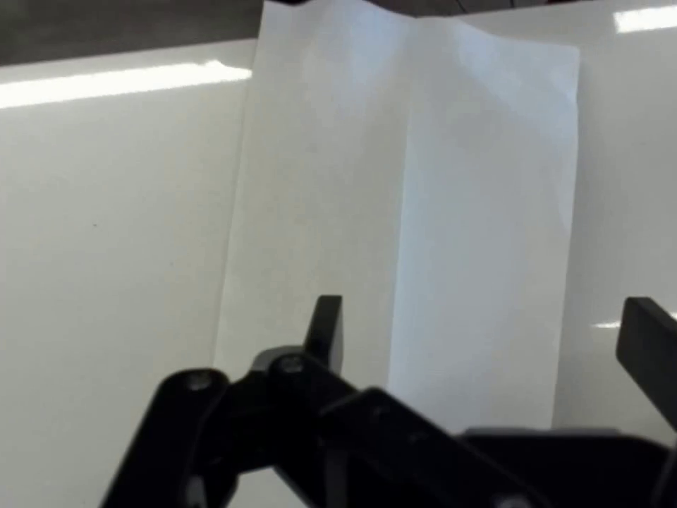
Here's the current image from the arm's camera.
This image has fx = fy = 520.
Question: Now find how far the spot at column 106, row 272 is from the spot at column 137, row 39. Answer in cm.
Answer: approx 107.3 cm

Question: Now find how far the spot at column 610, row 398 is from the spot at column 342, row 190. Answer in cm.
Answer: approx 15.7 cm

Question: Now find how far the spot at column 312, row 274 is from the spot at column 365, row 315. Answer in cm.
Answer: approx 3.1 cm

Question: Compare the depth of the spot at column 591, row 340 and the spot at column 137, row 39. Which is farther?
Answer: That's the spot at column 137, row 39.

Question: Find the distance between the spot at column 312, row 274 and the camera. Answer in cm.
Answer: That's 24.3 cm.

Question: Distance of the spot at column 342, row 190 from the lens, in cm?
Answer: I'd estimate 24.7 cm.

